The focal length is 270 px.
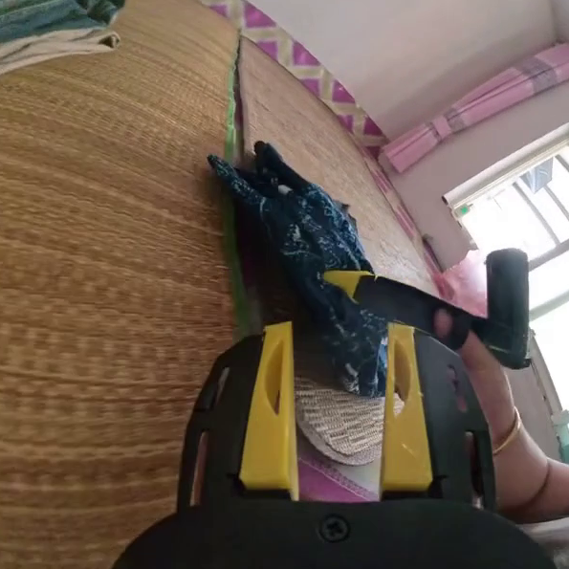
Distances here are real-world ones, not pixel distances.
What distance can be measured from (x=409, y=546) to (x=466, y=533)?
0.50 inches

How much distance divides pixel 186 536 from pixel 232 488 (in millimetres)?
19

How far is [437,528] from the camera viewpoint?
0.111 ft

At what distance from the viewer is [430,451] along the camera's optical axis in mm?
56

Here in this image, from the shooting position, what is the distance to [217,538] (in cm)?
4.0

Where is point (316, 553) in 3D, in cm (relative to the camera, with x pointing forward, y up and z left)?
(3.6, -5.1, -0.3)

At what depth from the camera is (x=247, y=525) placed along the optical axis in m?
0.043

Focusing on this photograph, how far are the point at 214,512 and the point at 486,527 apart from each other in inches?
2.34

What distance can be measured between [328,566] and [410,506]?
0.021 m

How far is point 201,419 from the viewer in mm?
78

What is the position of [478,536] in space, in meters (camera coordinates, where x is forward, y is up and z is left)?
(0.029, -0.050, -0.037)

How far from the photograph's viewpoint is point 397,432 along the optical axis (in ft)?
0.209

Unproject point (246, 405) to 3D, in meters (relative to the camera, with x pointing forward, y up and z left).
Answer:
(0.080, -0.037, 0.013)

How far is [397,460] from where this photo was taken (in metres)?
0.056

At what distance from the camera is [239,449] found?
67mm

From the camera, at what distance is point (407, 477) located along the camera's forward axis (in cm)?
5.1

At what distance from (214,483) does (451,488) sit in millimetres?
62
